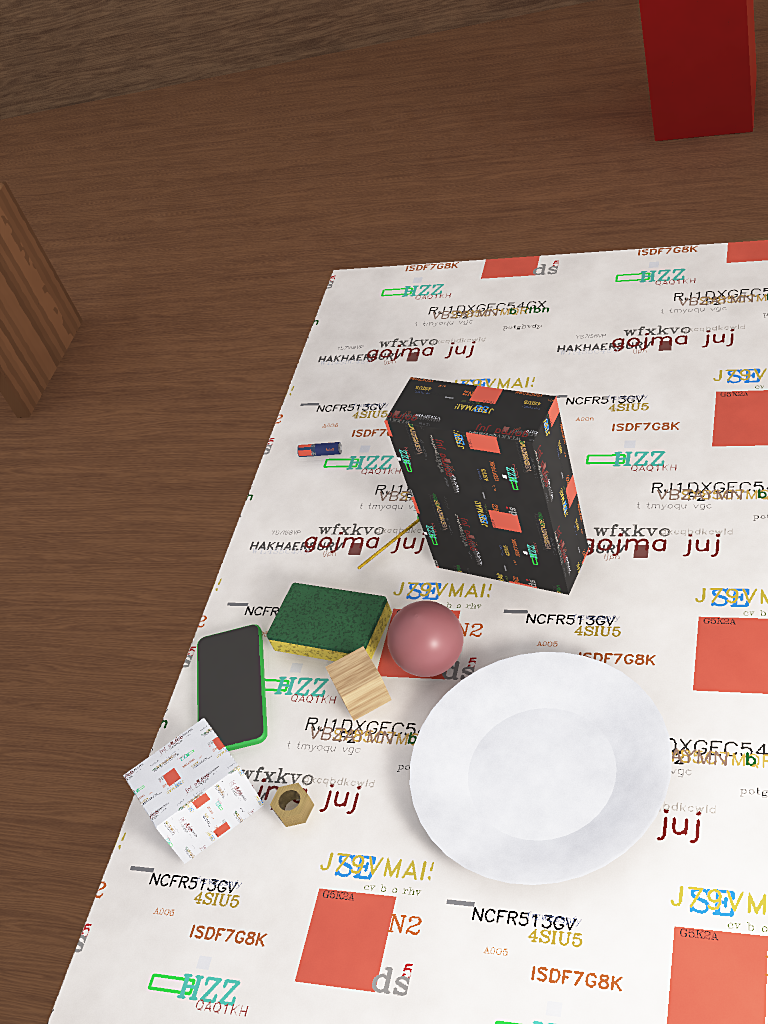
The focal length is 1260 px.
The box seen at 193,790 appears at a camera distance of 3.6 ft.
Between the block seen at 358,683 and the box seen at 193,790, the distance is 0.6 ft.
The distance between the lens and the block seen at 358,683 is 3.8 ft.
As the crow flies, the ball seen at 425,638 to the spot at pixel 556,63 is 7.9 ft.
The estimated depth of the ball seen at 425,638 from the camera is 3.8 ft.
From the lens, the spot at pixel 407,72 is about 11.0 ft away.
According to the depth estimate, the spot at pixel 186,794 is 3.6 ft from the camera.
